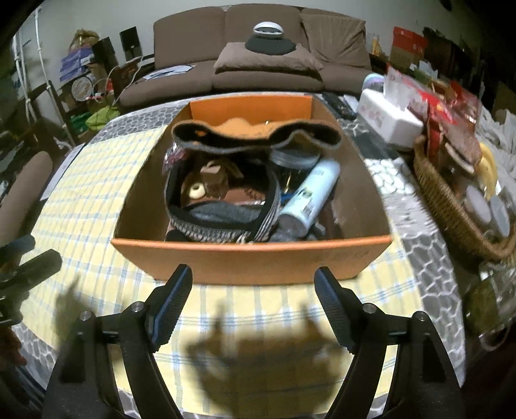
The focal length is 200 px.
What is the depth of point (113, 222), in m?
0.256
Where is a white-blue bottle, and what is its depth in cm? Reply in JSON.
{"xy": [310, 193], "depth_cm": 19.4}
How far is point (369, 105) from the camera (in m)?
0.370
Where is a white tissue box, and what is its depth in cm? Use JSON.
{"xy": [390, 119], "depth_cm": 31.3}
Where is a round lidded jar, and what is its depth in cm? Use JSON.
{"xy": [293, 156], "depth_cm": 22.4}
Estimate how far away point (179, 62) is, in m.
1.127
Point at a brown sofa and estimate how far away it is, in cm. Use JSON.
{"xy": [258, 61], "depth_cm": 77.1}
